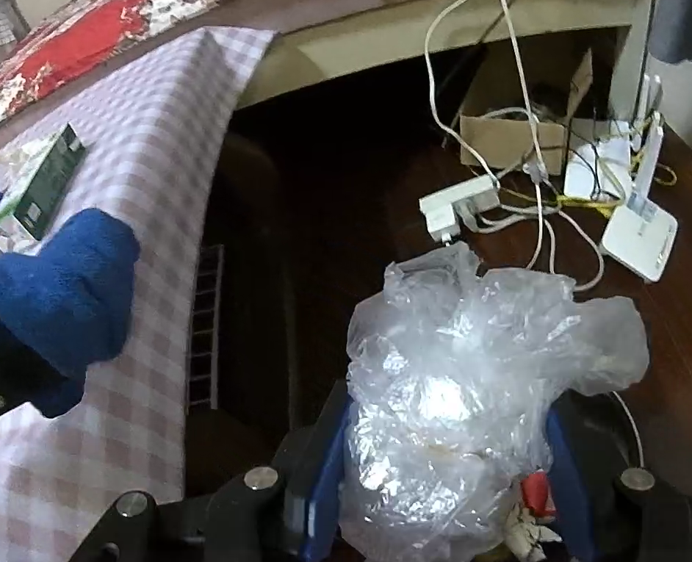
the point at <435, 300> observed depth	9.9cm
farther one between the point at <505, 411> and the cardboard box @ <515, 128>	The cardboard box @ <515, 128>
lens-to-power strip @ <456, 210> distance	72.4cm
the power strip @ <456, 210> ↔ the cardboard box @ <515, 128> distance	18.6cm
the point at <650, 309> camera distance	56.0cm
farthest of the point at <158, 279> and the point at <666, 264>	The point at <666, 264>
